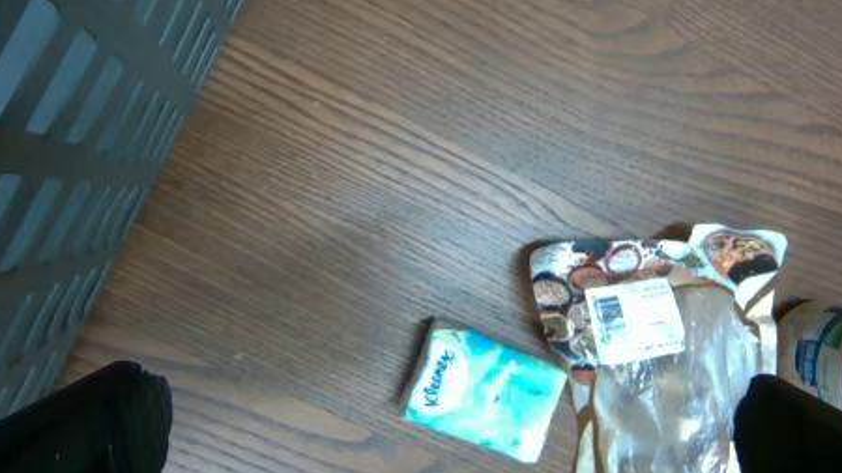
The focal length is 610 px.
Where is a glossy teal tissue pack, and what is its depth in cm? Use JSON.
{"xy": [483, 389], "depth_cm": 30.9}
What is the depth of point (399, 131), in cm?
34.1
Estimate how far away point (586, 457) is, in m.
0.342
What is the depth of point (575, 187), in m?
0.356
